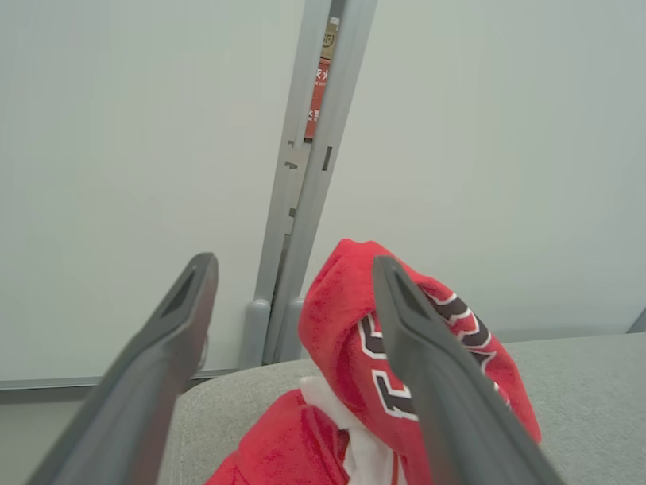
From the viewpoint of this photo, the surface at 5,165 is 41.1 centimetres away.
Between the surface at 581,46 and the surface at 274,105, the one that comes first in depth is the surface at 274,105.
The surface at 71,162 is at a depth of 43.5 centimetres.
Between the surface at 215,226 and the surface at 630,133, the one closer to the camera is the surface at 215,226.
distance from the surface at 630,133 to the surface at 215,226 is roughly 71.0 centimetres
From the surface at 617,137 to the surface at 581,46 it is 19.7 centimetres.
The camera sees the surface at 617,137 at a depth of 69.3 centimetres.
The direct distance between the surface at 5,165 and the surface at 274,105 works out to 33.0 centimetres.
